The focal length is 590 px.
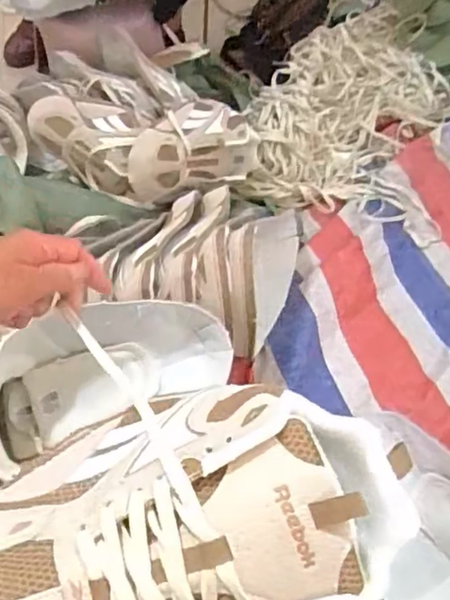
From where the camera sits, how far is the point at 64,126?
86.2 centimetres

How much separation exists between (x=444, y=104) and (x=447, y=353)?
1.730ft

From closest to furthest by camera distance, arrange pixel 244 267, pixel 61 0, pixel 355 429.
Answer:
pixel 355 429
pixel 244 267
pixel 61 0

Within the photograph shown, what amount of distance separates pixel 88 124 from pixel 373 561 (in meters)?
0.71

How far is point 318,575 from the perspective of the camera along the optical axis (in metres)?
0.29

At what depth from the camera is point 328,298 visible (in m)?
0.87

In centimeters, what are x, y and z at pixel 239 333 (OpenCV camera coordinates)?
(1.3, 3.9, 72.2)

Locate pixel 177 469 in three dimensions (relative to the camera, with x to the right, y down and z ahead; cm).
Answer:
(-2.6, 8.6, 30.3)

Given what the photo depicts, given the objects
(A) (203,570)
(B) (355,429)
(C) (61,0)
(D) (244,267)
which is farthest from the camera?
(C) (61,0)

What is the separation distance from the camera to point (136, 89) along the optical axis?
956mm

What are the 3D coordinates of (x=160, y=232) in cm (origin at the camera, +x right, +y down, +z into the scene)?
(-8.6, -8.8, 75.2)

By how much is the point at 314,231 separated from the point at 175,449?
0.70m

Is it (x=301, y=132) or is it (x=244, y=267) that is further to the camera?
(x=301, y=132)

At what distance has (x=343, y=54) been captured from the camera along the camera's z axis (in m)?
1.14

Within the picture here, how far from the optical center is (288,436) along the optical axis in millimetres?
309

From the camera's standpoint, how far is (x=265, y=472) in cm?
29.8

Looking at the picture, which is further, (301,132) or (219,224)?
(301,132)

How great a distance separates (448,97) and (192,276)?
72.2cm

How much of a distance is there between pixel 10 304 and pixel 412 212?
770mm

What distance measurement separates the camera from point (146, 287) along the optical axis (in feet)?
2.27

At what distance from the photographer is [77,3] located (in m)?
0.98

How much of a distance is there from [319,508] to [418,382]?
0.57 meters

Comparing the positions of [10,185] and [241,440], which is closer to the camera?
[241,440]
